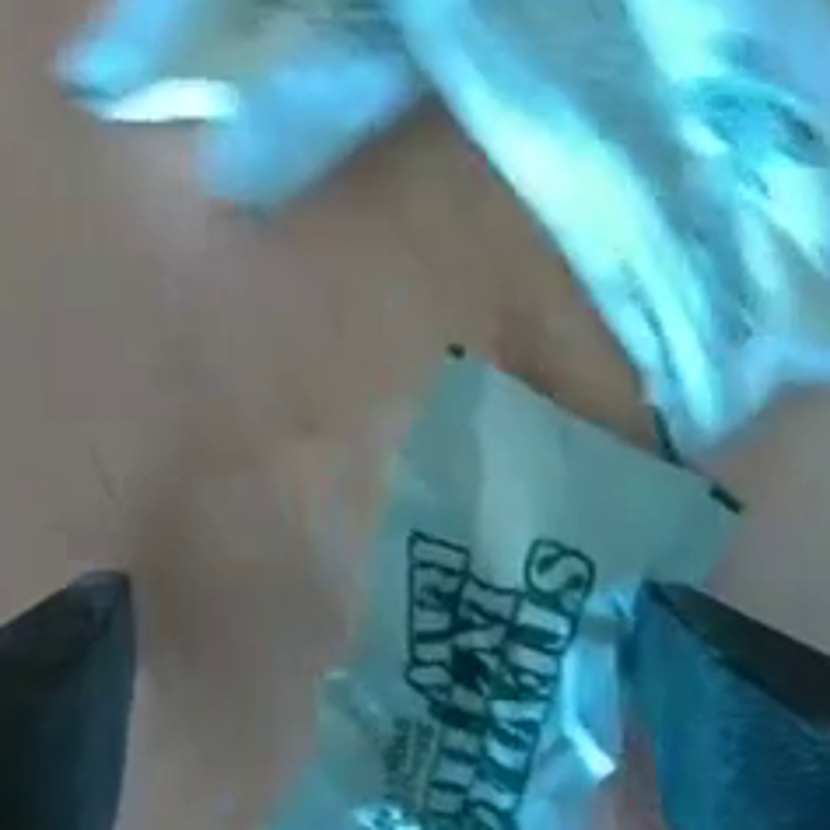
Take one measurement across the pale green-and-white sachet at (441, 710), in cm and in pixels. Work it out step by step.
True size ~ 2.7 cm
Endpoints: (337, 665), (607, 783)
Size in pixels = sqrt((607 - 337)**2 + (783 - 665)**2) = 295 px
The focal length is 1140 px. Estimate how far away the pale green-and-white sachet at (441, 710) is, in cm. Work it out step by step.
Distance from the camera = focal length * true size / size in pixels = 1140 * 2.7 / 295 = 10.4 cm
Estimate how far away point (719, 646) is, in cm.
9.3
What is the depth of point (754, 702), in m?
0.086
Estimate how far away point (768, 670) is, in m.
0.086
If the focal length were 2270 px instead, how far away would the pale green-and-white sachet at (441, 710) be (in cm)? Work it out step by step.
Distance from the camera = focal length * true size / size in pixels = 2270 * 2.7 / 295 = 20.8 cm
